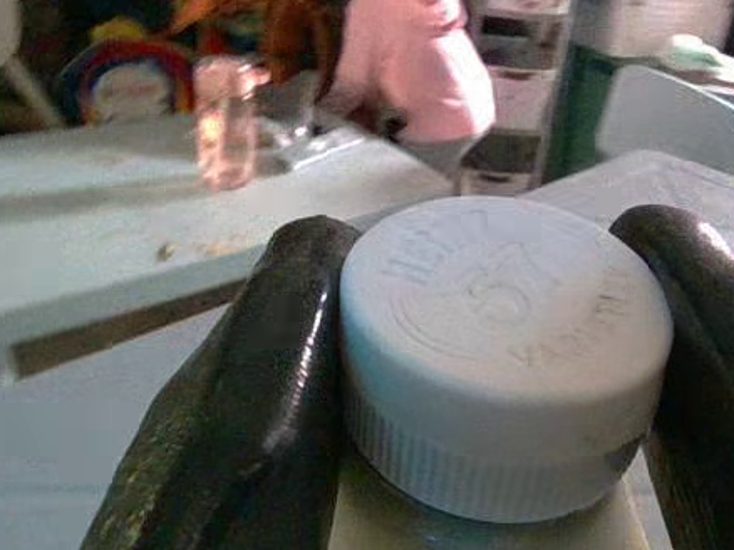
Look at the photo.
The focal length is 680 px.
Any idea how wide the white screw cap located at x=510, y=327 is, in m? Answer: 0.033m
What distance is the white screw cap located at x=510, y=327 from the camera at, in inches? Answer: 2.7in
